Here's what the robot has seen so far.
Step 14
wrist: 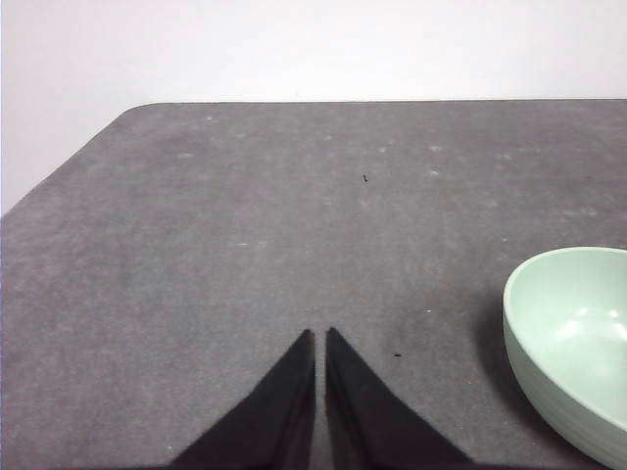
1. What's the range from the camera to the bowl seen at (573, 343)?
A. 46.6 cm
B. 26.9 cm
B.
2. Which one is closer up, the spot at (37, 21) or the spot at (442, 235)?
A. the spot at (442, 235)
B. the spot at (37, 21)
A.
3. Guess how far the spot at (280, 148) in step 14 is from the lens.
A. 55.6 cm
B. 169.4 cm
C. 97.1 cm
A.
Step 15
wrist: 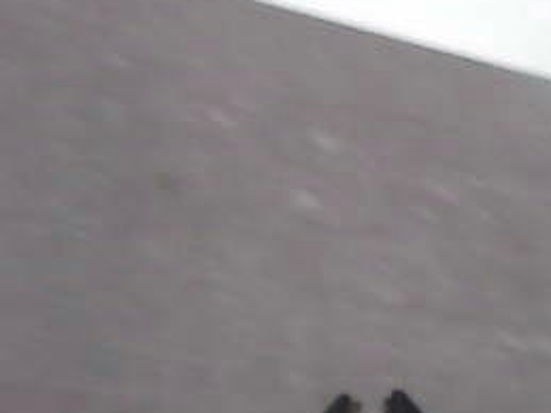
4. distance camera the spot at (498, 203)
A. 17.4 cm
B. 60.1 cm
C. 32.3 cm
B.
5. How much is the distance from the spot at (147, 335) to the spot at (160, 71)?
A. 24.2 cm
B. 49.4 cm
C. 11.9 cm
A.
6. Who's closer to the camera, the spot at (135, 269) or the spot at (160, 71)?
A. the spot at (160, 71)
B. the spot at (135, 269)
B.
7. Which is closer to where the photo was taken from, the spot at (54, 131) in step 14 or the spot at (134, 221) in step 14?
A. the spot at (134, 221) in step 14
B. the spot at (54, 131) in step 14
A.
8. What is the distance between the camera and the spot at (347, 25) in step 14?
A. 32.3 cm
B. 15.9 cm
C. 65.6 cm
C.
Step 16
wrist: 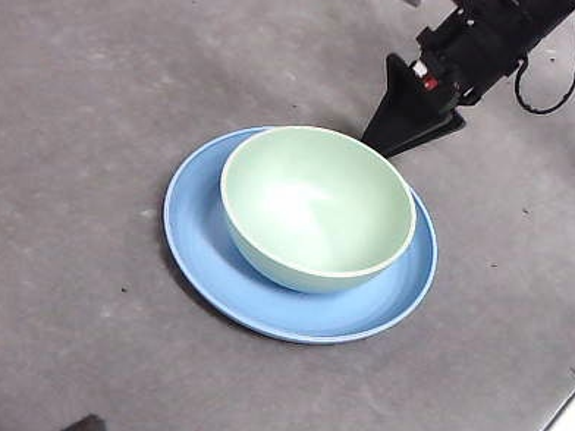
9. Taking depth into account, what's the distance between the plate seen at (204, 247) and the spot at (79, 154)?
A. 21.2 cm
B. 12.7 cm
B.
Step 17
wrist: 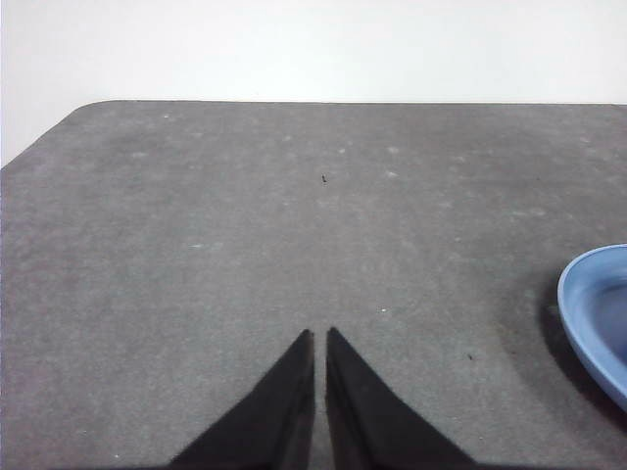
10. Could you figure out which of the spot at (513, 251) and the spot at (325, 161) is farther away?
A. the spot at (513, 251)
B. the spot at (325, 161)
B.
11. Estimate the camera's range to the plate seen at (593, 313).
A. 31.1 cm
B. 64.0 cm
A.
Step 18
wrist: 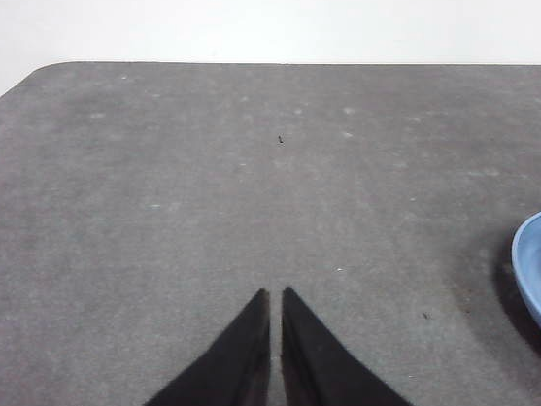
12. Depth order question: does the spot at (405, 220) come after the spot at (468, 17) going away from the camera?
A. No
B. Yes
A.
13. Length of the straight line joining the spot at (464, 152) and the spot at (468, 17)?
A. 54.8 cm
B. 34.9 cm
B.
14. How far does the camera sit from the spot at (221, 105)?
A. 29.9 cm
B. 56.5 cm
B.
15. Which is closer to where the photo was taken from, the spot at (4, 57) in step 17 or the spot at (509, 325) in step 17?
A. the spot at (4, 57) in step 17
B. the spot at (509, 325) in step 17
B.
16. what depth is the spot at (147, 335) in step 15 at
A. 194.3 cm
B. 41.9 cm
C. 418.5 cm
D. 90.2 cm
B.
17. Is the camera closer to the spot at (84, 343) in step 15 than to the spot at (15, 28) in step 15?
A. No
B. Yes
B.
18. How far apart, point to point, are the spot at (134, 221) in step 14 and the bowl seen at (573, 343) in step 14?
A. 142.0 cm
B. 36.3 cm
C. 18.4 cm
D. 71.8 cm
B.
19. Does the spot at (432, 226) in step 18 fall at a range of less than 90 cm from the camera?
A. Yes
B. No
A.
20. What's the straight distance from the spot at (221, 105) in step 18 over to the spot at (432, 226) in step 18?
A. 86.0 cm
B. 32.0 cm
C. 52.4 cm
B.
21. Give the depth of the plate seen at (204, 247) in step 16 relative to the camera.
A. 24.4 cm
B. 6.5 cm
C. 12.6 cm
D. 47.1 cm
D.
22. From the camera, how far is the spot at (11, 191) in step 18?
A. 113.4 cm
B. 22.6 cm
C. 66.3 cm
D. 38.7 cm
D.
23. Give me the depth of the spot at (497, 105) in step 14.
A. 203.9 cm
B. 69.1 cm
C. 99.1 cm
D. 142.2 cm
B.
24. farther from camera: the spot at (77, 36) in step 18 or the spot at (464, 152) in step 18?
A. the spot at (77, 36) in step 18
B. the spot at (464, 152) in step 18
A.
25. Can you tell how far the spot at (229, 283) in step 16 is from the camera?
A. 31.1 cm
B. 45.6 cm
B.
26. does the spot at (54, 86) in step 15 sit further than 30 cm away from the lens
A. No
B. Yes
B.
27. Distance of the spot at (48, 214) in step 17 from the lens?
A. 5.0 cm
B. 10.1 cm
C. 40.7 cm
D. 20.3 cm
C.
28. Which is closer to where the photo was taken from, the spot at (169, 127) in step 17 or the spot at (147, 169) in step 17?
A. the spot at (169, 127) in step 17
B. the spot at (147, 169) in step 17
B.
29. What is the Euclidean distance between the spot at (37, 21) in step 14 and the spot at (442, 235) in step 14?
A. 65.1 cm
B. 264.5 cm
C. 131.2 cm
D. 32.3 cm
A.
